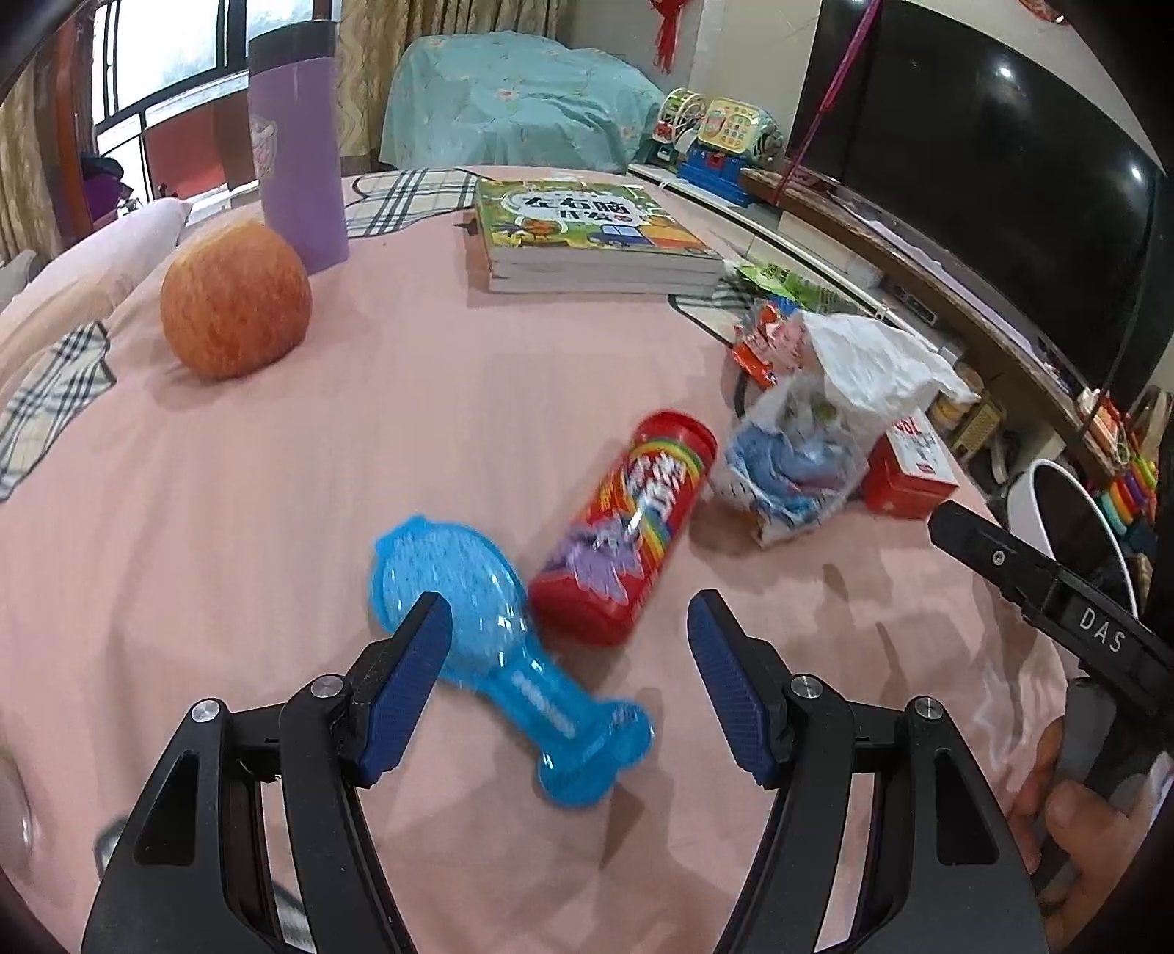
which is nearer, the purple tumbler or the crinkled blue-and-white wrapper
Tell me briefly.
Should be the crinkled blue-and-white wrapper.
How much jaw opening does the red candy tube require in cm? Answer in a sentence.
I'd say 3.1 cm.
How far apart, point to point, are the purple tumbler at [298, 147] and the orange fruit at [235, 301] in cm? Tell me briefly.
approx 13.2 cm
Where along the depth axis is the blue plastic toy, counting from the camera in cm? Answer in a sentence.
It's 12.6 cm away.
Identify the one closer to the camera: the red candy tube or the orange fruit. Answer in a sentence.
The red candy tube is the nearer one.
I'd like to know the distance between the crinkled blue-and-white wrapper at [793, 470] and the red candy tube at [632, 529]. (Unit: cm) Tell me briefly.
Close to 7.4 cm.
